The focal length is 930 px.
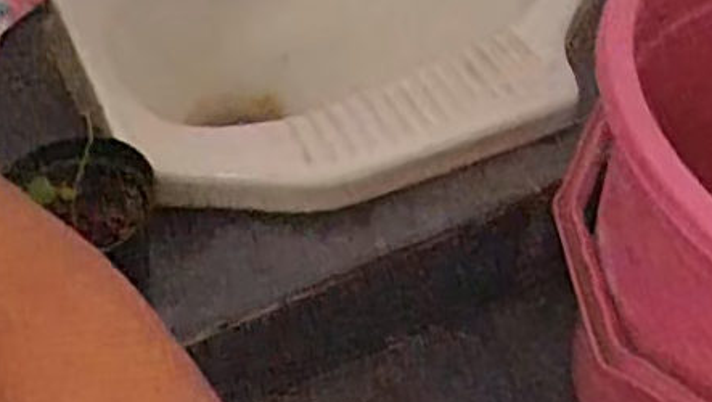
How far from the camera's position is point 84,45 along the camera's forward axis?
2.715 ft

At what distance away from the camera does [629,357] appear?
525mm

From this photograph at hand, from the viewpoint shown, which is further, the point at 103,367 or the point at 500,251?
the point at 500,251

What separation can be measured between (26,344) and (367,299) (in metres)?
0.422

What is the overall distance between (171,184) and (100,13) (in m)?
0.253

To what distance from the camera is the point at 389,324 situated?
25.66 inches

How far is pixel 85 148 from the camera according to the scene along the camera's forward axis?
0.559 meters

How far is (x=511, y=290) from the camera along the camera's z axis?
2.193 feet

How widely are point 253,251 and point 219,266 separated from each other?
0.081 feet

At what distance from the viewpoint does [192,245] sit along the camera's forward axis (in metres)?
0.632

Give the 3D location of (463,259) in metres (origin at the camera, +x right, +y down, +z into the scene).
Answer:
(0.076, 0.041, 0.663)

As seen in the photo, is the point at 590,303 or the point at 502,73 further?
the point at 502,73

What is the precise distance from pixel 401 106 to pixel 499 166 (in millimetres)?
88

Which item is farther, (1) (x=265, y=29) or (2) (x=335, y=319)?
(1) (x=265, y=29)

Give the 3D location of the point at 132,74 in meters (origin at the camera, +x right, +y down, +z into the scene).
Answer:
(-0.209, -0.118, 0.865)

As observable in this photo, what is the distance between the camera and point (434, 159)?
0.657m

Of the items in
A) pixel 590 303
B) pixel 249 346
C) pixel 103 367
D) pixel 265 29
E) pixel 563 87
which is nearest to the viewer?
pixel 103 367

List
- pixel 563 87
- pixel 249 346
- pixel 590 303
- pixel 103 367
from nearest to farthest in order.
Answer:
pixel 103 367 < pixel 590 303 < pixel 249 346 < pixel 563 87

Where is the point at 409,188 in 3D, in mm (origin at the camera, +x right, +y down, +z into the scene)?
(37, -9, 660)

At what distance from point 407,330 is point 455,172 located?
4.57 inches

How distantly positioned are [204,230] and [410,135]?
0.512ft

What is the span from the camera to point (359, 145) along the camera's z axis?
646 millimetres

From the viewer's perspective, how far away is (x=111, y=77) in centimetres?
86.0
